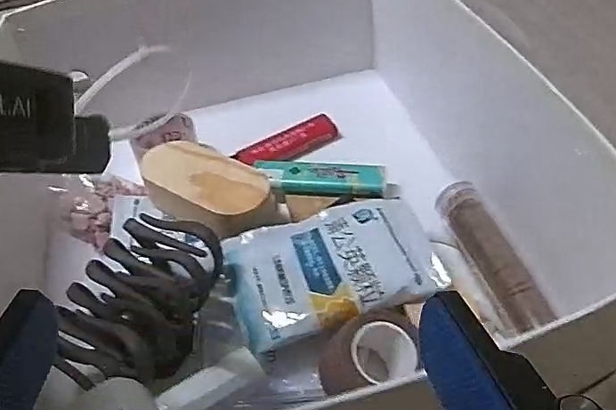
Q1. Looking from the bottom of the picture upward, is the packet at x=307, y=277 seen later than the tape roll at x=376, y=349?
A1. yes

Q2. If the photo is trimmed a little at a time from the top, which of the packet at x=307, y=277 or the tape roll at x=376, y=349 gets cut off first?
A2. the packet

